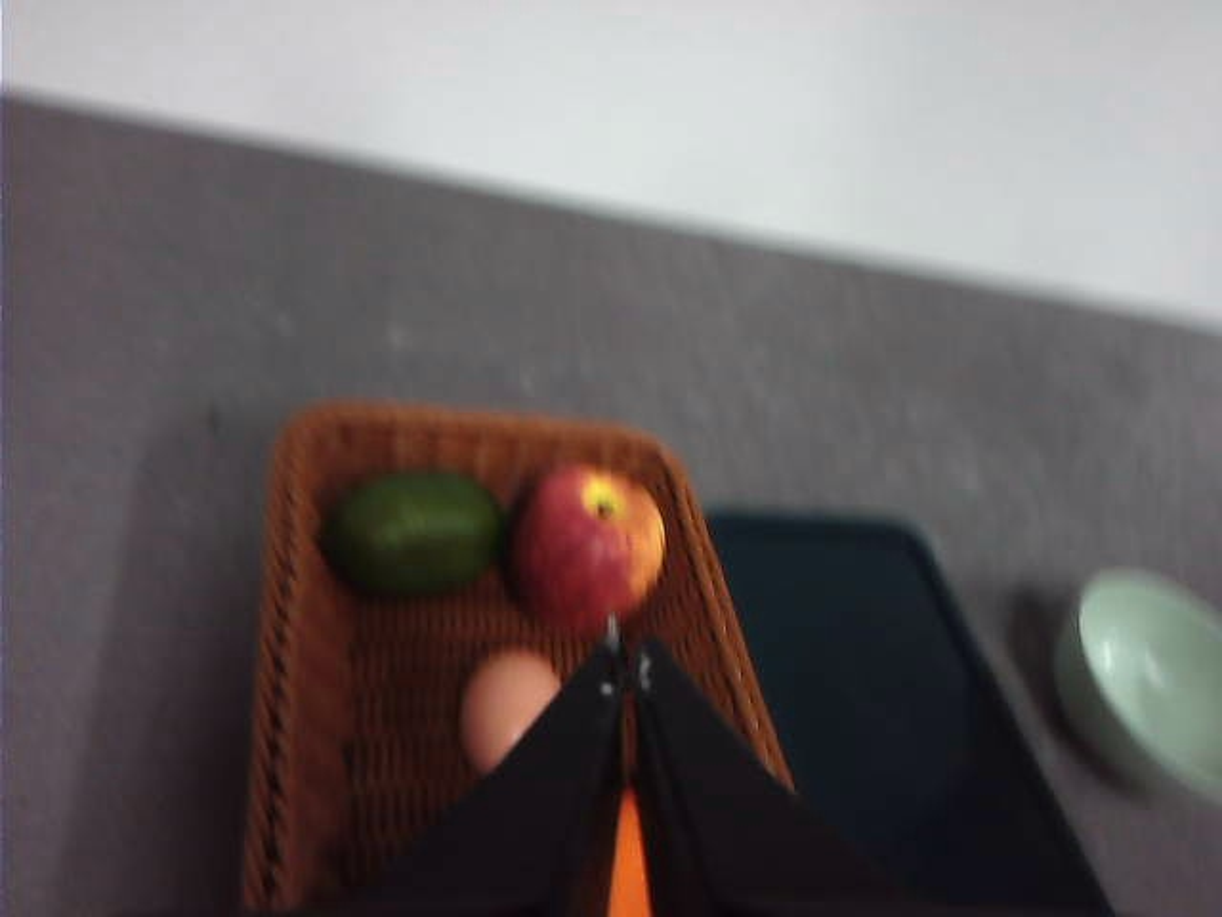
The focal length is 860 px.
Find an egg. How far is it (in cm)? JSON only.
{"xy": [516, 682], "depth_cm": 35.5}
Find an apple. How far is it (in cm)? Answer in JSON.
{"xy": [587, 549], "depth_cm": 37.7}
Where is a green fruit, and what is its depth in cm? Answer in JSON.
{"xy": [413, 533], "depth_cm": 37.1}
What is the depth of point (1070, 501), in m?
0.673
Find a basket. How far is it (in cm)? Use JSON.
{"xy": [358, 763], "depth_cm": 35.1}
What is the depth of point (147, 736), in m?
0.342
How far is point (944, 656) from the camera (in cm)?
51.0
